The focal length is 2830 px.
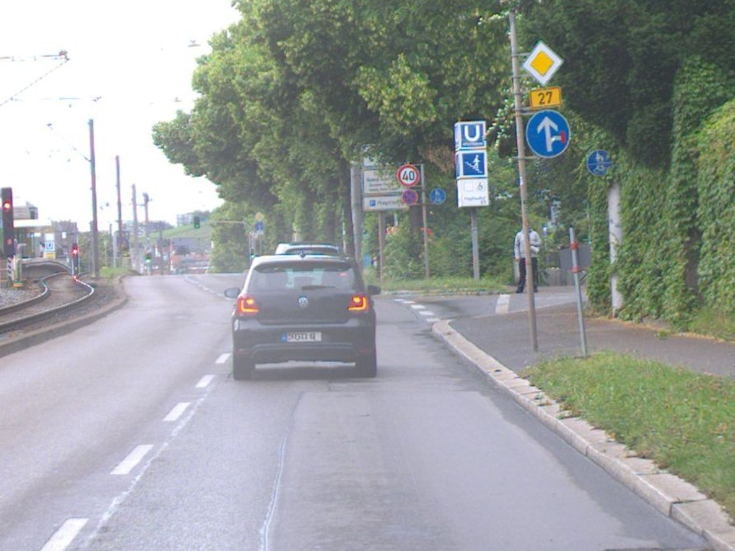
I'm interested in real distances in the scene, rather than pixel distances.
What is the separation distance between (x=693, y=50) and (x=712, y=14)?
0.81m

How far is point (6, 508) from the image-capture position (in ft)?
55.7

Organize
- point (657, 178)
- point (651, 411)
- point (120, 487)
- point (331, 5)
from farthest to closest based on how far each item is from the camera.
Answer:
point (331, 5), point (657, 178), point (651, 411), point (120, 487)

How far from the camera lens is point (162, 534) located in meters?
15.3

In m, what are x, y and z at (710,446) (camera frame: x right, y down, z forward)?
(2.07, 1.03, 17.07)

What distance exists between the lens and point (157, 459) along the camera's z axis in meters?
20.8

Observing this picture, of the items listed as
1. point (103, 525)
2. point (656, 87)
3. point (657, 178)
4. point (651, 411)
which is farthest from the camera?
point (657, 178)

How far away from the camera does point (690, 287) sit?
39.9 meters

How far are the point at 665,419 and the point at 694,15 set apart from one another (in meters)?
19.3

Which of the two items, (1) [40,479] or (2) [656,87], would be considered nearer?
(1) [40,479]

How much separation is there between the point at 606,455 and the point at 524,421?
477cm

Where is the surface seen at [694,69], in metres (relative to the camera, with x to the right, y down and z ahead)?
(4.39, -2.75, 38.00)

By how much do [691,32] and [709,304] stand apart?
3.70m

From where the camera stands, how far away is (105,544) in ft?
48.5

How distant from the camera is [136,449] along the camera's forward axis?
21823 millimetres

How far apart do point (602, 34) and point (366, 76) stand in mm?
40264

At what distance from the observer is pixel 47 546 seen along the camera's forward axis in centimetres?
1474

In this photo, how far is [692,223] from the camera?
40.1m

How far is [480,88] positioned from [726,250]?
38497 mm

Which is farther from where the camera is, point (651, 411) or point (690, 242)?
point (690, 242)

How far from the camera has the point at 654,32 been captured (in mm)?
38157

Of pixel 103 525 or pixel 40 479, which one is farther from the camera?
pixel 40 479

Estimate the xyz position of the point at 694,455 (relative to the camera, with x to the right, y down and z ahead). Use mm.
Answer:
(2014, 1107, 17444)
